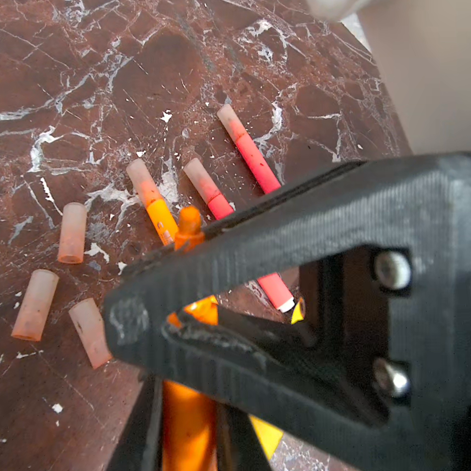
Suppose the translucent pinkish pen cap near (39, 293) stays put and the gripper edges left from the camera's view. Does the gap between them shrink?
Yes.

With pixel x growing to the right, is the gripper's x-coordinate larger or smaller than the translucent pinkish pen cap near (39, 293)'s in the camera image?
Larger.

